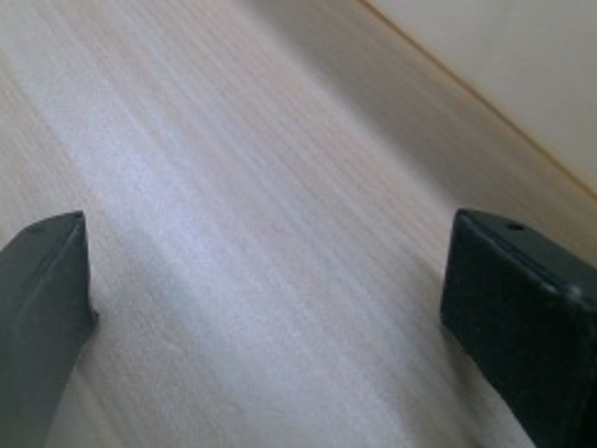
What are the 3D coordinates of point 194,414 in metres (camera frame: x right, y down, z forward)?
(-0.019, 0.034, 0.093)

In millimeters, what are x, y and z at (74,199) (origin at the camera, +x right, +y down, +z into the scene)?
(-49, -5, 111)

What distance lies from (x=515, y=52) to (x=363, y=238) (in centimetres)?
4.8

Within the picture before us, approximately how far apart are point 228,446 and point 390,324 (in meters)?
0.04

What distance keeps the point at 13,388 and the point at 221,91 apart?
8.9cm

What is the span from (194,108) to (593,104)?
0.08 meters

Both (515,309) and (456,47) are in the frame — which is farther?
(456,47)

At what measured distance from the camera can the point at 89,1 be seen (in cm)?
14.1

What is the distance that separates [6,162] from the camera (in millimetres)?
114

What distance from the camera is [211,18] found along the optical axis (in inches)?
5.55

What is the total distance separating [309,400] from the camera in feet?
0.32

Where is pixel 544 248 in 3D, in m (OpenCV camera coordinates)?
(0.033, 0.003, 0.079)

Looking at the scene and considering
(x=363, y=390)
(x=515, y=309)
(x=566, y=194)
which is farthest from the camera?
(x=566, y=194)

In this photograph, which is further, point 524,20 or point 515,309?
point 524,20

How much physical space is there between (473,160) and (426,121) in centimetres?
1.4

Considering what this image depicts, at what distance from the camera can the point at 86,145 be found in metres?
0.12

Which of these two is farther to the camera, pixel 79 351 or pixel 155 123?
pixel 155 123

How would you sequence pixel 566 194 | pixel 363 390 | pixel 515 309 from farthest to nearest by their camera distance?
1. pixel 566 194
2. pixel 363 390
3. pixel 515 309

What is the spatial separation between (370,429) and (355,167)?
55 mm

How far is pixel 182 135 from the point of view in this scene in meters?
0.12

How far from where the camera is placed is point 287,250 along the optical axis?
11.0 cm

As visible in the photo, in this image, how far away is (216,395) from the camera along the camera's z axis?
95mm

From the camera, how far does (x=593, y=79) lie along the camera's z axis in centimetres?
10.4
